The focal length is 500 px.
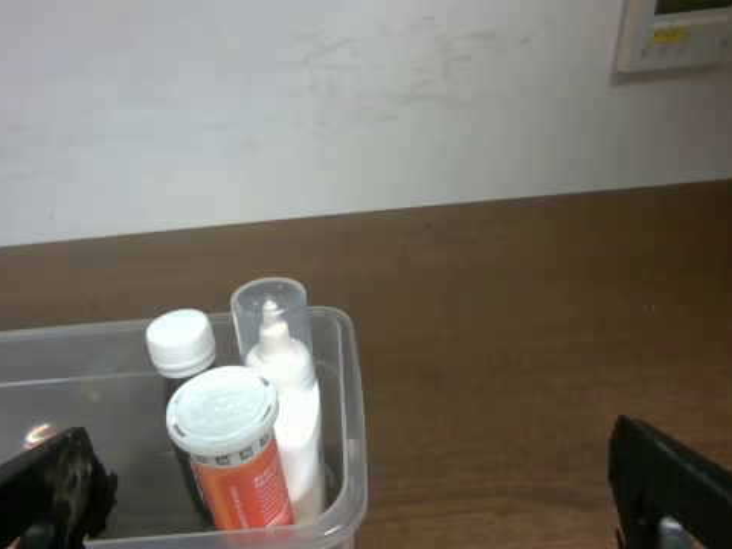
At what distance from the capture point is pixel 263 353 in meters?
0.192

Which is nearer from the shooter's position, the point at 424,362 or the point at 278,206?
the point at 424,362

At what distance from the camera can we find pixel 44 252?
580 millimetres

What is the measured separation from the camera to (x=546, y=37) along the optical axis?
0.538 m

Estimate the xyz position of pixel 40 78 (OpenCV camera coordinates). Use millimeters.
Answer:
(-358, -216, 515)

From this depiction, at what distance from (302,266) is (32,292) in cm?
29.0

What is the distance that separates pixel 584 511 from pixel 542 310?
184 millimetres

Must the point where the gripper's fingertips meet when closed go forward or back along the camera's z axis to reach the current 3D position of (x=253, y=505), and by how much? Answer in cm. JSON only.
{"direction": "forward", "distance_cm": 6.5}

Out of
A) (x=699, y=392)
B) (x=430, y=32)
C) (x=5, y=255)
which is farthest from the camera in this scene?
(x=5, y=255)

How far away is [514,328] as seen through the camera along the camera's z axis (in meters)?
0.401

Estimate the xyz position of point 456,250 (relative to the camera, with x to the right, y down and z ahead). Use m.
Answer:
(0.092, -0.024, 0.518)

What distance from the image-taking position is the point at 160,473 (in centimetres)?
29.5

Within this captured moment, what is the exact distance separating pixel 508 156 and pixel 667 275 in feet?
0.733

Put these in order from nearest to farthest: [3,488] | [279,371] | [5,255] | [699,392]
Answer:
1. [3,488]
2. [279,371]
3. [699,392]
4. [5,255]

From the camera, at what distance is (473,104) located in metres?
0.566

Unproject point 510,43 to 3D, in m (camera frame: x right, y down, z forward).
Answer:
(0.153, -0.248, 0.539)

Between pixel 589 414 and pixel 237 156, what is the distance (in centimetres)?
44.8

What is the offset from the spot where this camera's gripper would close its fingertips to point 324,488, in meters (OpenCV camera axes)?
(-0.012, 0.060, 0.121)

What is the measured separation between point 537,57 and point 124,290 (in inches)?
19.89

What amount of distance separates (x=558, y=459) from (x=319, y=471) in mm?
157

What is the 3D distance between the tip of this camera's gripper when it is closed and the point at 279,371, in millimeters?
102

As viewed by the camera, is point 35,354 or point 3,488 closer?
point 3,488

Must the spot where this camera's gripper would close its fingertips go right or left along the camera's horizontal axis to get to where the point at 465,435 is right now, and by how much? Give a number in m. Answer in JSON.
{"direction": "right", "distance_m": 0.068}

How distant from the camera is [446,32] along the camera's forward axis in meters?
0.528

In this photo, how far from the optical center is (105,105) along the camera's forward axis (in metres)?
0.535

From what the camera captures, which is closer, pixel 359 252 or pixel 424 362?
pixel 424 362

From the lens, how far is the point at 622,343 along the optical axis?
14.86 inches
